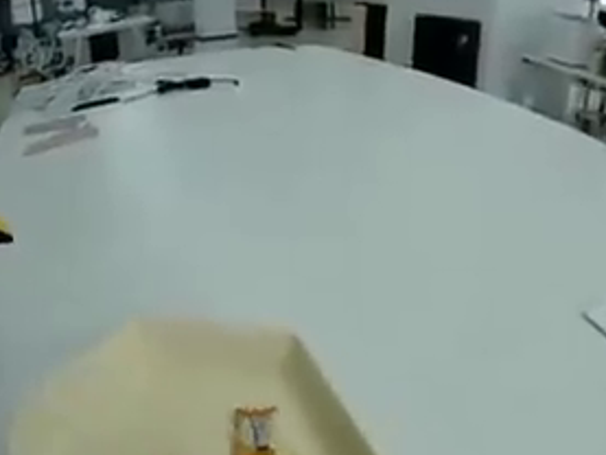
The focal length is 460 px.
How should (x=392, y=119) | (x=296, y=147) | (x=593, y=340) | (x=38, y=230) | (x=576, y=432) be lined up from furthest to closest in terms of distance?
1. (x=392, y=119)
2. (x=296, y=147)
3. (x=38, y=230)
4. (x=593, y=340)
5. (x=576, y=432)

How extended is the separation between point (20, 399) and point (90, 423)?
0.070 metres

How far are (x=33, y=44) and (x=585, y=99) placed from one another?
614.3 cm

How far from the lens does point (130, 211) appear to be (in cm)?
52.4

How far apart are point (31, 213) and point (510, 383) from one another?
1.878ft

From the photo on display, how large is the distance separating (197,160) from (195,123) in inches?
7.80

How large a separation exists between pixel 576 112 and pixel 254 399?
365.2 centimetres

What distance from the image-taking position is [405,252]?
453 millimetres

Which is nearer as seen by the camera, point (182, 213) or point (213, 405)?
point (213, 405)

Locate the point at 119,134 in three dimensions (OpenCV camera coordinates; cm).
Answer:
(-33.7, -17.8, 79.5)

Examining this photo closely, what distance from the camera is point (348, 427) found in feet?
0.782

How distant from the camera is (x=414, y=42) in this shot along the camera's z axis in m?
2.662

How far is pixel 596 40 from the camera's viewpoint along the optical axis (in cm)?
204.6

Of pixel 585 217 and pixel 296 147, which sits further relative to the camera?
pixel 296 147

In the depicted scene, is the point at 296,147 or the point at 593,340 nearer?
the point at 593,340

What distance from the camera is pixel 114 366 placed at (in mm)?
285

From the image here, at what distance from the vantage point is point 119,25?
4.684 meters

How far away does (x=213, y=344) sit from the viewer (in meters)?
0.303

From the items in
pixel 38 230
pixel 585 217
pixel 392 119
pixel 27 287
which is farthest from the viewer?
pixel 392 119

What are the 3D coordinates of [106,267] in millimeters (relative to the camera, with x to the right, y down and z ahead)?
(-193, 37, 421)

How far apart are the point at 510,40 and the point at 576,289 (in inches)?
105.36

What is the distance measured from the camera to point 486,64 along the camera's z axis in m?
2.553

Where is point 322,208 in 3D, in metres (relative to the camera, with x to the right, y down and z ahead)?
(0.023, -0.021, 0.529)
